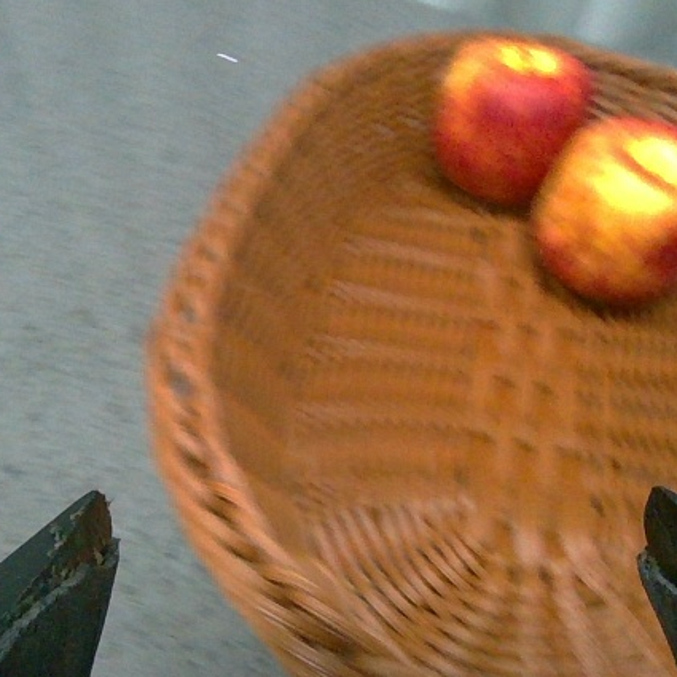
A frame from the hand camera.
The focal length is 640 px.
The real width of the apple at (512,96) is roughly 6.3 centimetres.
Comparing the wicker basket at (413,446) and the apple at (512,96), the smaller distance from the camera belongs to the wicker basket.
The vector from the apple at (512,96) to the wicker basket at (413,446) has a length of 16.2 centimetres.
